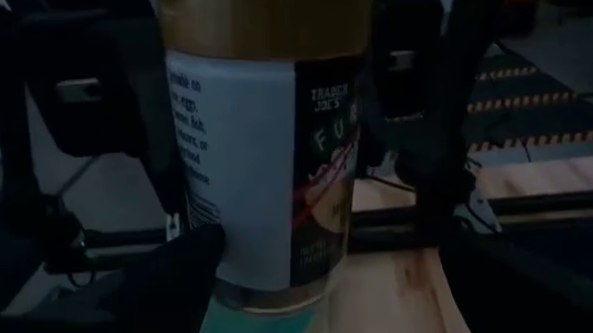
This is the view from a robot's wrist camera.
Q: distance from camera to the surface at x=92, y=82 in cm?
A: 15.4 centimeters.
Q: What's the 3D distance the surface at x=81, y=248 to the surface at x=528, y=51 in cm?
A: 374.6 centimeters.
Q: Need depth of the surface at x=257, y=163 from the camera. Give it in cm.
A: 9.4 centimeters.
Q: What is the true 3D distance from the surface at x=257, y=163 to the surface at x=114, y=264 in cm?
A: 61.2 centimeters.
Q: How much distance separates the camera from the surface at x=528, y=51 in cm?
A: 321.5 centimeters.
